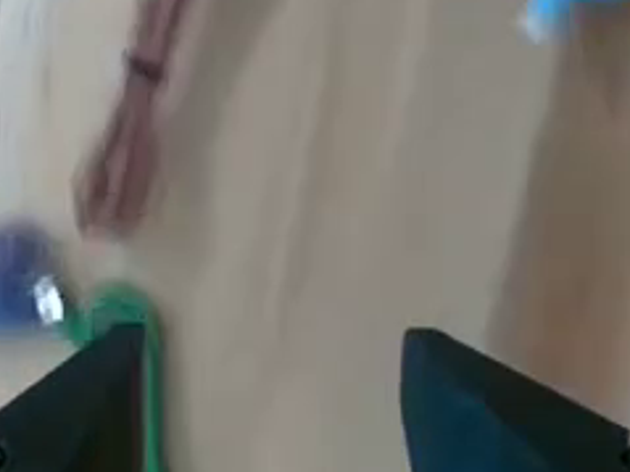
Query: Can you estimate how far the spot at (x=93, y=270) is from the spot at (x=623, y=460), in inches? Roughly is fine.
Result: 11in.
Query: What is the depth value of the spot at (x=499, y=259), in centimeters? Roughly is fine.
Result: 28cm.
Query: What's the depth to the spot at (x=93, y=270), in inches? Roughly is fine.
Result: 13in.
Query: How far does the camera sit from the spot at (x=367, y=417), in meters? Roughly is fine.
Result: 0.29m.
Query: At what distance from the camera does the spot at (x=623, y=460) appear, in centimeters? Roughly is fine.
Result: 7cm.
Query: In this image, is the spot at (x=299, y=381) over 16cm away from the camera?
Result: Yes.
